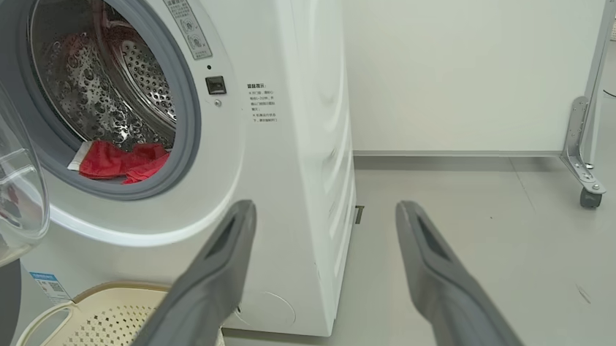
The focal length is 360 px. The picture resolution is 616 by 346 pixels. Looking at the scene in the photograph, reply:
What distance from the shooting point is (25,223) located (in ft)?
1.21

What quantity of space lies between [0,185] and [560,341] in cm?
78.1

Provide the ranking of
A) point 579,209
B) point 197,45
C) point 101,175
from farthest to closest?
1. point 579,209
2. point 101,175
3. point 197,45

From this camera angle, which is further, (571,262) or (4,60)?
(571,262)

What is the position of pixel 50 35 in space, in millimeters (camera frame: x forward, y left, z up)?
(557, 388, 207)

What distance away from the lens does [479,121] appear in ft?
3.06

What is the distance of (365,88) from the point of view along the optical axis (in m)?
0.95

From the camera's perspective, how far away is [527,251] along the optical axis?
0.72 m

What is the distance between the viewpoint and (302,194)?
45.2 cm

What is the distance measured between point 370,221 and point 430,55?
0.42 metres

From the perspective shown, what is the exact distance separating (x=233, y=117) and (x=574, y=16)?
0.79 m

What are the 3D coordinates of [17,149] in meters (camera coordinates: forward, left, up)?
(0.416, 0.335, 0.028)

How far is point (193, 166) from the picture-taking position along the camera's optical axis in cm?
48.6

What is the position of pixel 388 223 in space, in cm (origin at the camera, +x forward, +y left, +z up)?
(86.4, -19.5, -12.2)

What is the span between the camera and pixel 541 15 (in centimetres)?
79.6

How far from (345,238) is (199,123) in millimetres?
411

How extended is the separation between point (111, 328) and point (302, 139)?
487 millimetres

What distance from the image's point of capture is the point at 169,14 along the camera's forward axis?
1.310 feet

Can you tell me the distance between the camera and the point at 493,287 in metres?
0.65

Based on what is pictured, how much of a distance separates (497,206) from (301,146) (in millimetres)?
655

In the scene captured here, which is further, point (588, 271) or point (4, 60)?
point (588, 271)

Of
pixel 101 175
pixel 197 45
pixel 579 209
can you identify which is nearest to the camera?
pixel 197 45

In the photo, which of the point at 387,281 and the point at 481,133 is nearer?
the point at 387,281
